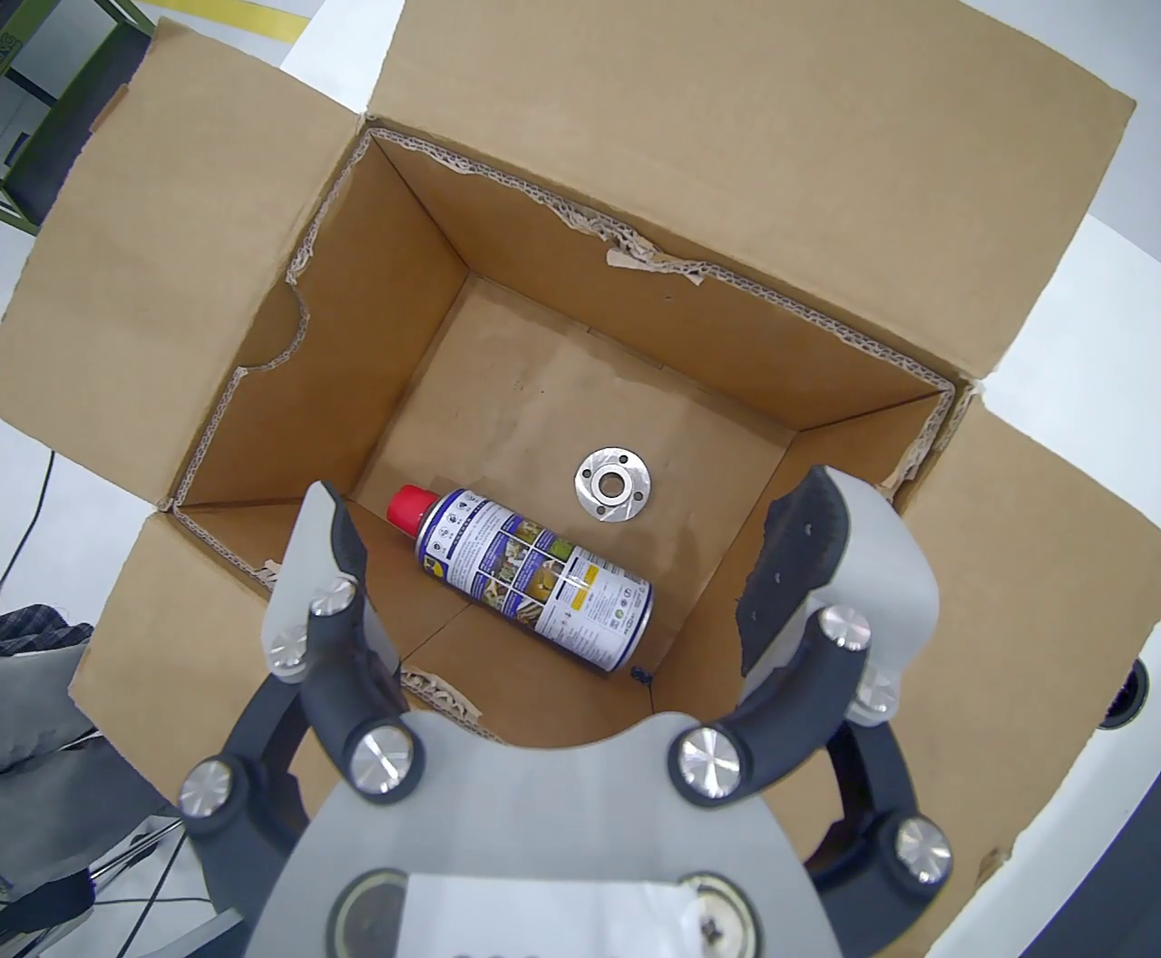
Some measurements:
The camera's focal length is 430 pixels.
Which side of the red cap at (412, 510), left or right as the camera sees it, would you poke so that it slides closer to the round metal flange? Left.
Suppose each object is pasted where the other one was. Is the round metal flange now to the right or left of the red cap at (412, 510)? Left.
